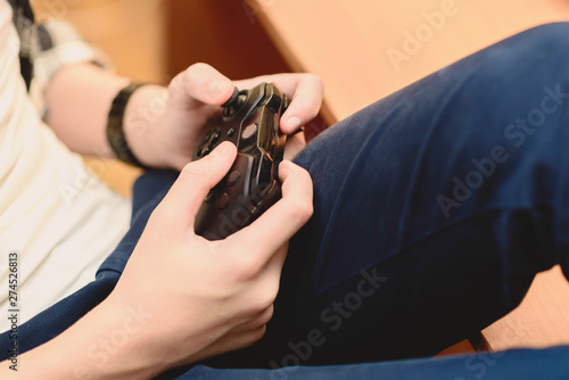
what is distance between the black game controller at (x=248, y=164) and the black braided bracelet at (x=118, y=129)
27.2 cm
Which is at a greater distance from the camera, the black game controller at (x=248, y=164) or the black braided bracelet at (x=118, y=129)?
the black braided bracelet
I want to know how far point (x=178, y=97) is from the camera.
69.1 cm
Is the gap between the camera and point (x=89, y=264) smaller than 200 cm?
yes
